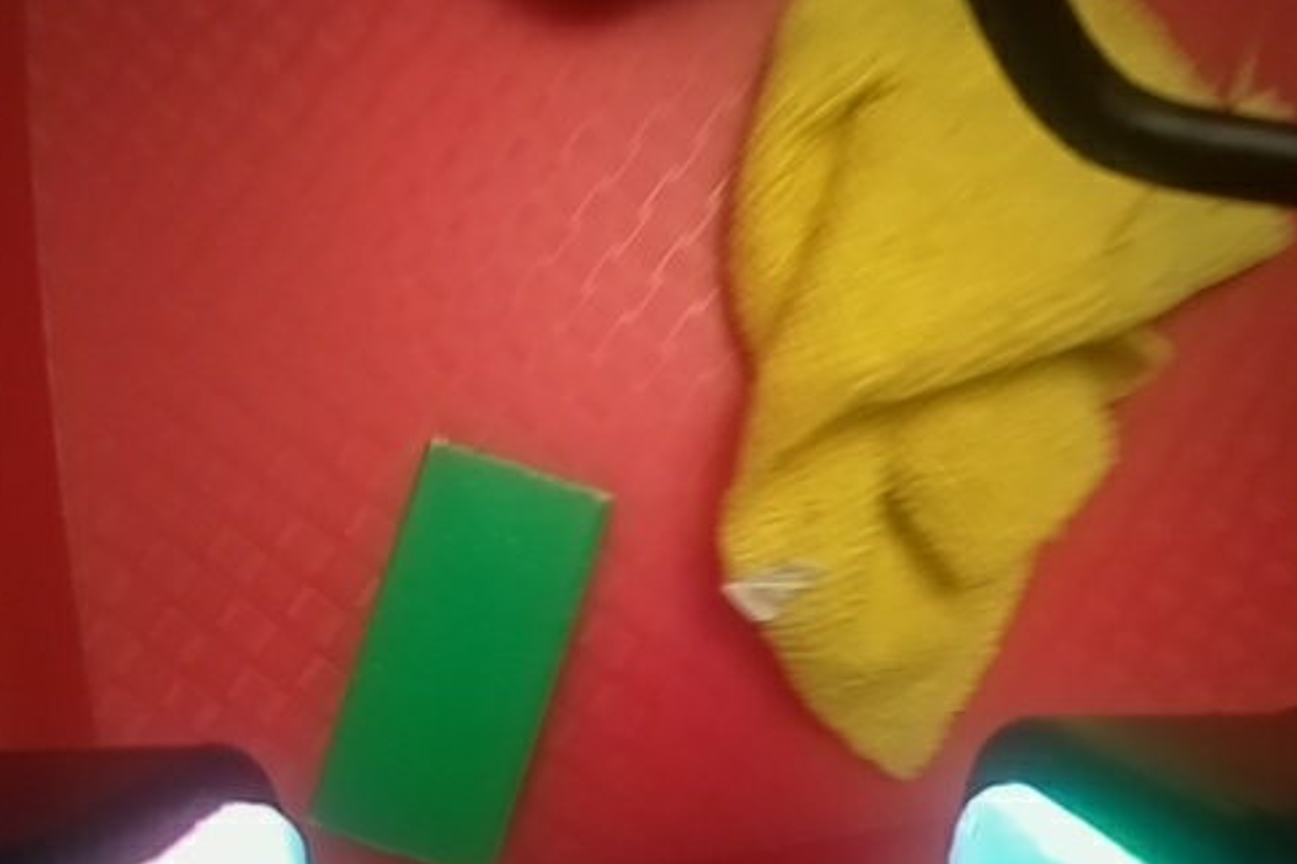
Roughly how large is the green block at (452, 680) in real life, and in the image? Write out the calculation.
True size ≈ 6.2 cm
Opposite edges: (397, 850), (522, 469)
Size in the image = √((522 − 397)² + (850 − 469)²) = 401 px
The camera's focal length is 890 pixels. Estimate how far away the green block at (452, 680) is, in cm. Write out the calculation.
Depth = focal length × true size / size in the image = 890 × 6.2 / 401 = 13.8 cm
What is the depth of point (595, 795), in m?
0.150
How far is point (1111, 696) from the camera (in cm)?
15.1
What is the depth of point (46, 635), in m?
0.143
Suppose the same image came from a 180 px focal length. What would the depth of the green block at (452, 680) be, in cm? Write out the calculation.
Depth = focal length × true size / size in the image = 180 × 6.2 / 401 = 2.8 cm
